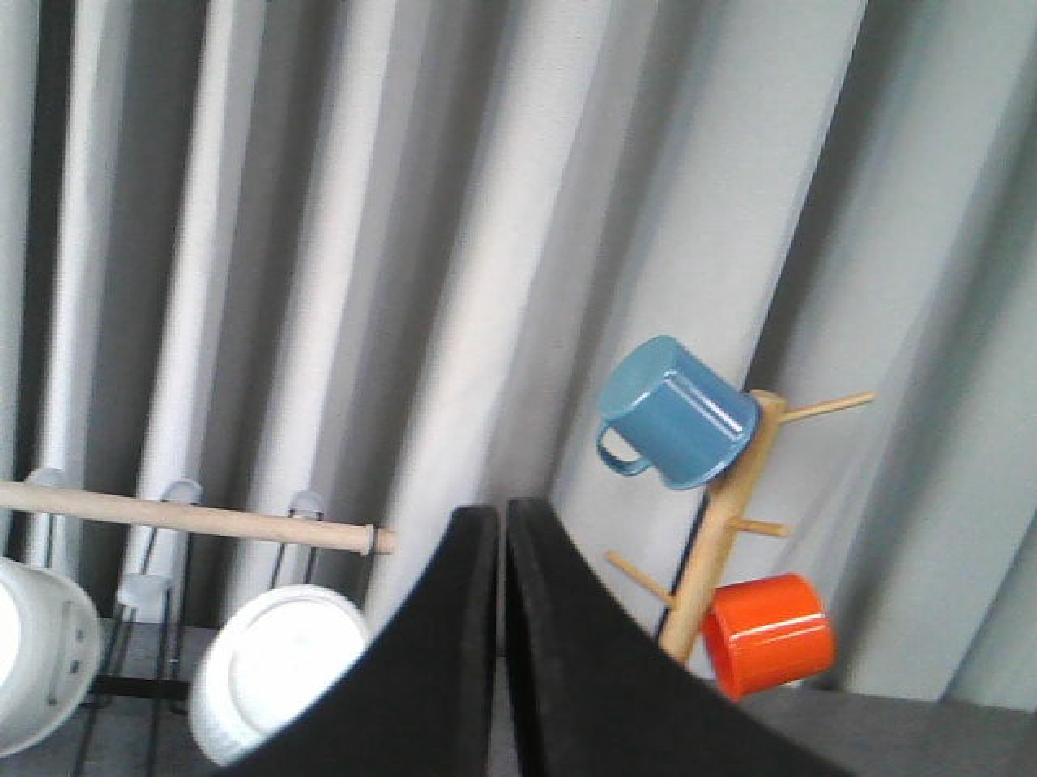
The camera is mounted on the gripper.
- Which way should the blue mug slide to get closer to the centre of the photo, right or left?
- left
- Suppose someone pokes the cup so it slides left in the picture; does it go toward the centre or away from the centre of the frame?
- toward the centre
